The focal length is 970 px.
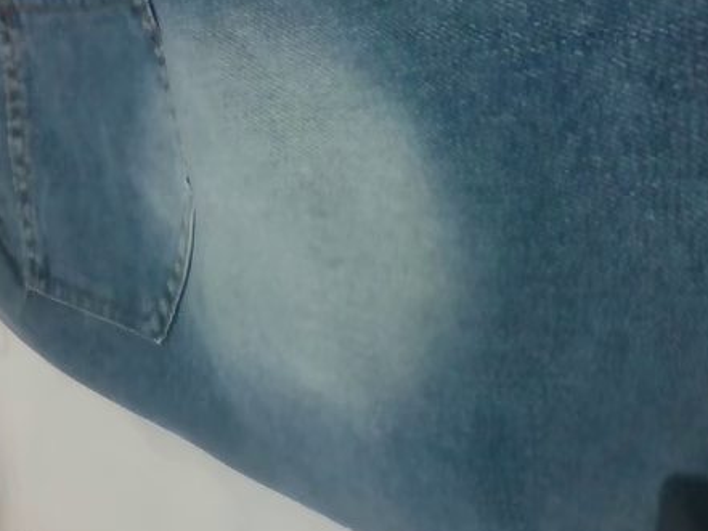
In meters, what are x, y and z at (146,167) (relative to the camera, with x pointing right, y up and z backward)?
(-0.068, 0.032, -0.321)

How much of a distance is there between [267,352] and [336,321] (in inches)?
1.28

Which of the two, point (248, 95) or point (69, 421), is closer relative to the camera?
point (248, 95)

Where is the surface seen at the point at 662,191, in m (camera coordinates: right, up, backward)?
(0.060, 0.014, -0.192)

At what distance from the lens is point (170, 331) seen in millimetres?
325

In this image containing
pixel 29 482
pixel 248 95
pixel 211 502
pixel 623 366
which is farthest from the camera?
pixel 29 482

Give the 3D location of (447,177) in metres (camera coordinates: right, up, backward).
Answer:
(0.022, 0.021, -0.229)

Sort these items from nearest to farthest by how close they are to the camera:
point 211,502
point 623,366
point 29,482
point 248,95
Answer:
1. point 623,366
2. point 248,95
3. point 211,502
4. point 29,482

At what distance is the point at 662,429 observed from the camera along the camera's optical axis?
0.200 m

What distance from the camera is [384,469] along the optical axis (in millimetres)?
256

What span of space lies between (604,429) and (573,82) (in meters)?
0.074

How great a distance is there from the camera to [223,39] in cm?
26.9

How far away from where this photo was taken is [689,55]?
0.183 meters

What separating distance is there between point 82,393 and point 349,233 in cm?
21.2

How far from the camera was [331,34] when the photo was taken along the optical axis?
245 mm

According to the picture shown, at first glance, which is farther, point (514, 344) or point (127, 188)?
point (127, 188)

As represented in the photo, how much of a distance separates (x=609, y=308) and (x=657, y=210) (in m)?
0.024

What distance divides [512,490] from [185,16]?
0.158 m

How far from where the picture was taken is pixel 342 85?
0.246 m

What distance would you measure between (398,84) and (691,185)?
7.7 cm

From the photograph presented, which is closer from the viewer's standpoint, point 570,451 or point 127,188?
point 570,451

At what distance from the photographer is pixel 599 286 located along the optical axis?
8.08 inches

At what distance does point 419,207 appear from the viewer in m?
0.236
